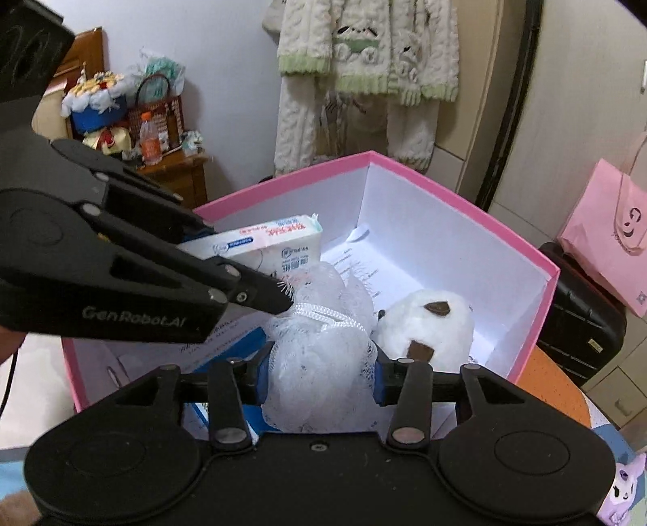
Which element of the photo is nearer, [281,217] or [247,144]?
[281,217]

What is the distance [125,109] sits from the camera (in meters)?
0.778

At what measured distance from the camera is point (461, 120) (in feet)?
2.806

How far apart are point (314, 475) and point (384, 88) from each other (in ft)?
2.818

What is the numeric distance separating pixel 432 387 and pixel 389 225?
243 mm

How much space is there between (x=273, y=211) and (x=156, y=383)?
0.590 ft

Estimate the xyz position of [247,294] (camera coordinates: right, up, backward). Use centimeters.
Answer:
(-3.1, -0.6, -12.9)

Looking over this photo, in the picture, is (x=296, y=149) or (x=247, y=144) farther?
(x=247, y=144)

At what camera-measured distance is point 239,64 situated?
1.016 metres

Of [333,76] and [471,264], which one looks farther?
[333,76]

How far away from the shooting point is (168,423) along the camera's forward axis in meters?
0.056

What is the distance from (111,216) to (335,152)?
133.7 cm

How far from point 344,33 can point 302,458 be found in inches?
32.56

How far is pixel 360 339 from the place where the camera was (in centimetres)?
13.0

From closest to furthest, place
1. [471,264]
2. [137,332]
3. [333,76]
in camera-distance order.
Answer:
1. [137,332]
2. [471,264]
3. [333,76]

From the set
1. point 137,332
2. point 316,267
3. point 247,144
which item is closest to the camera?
point 137,332

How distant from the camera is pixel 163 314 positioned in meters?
0.080

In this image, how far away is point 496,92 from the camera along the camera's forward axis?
2.416 feet

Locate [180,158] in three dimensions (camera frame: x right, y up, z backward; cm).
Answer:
(-44.7, 40.1, -84.8)

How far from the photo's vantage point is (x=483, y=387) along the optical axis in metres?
0.080

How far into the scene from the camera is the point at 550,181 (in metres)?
0.625

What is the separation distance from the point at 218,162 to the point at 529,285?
4.544 feet

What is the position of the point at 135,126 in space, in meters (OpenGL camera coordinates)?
(-0.650, 0.550, -0.825)
